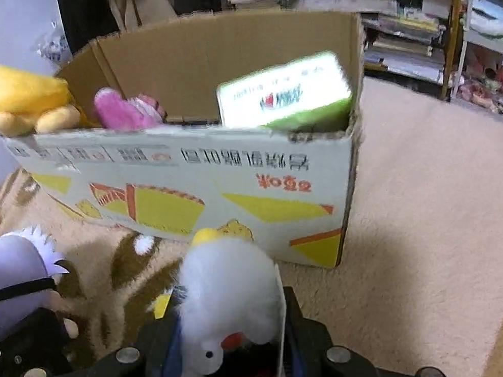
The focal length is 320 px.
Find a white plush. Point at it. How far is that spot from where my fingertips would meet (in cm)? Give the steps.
Where the fingertips would meet: at (235, 302), depth ≈ 12.9 cm
White plush: at (229, 281), depth ≈ 9.6 cm
Ahead = object depth - fingertip depth = 9.6 - 12.9 = -3.3 cm
Right of the fingertips ≈ -0.2 cm
Down from the fingertips ≈ -1.6 cm
Total distance = sqrt(ahead^2 + right^2 + down^2) = sqrt((-3.3)^2 + (-0.2)^2 + (-1.6)^2) = 3.7 cm
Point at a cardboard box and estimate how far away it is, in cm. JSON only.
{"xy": [274, 189], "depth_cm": 14.2}
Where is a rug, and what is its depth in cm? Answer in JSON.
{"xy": [492, 260], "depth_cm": 16.6}
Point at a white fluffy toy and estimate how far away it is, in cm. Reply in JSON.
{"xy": [23, 255], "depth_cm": 15.1}
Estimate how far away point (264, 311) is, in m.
0.094
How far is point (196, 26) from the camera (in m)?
0.223
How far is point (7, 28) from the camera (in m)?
0.734
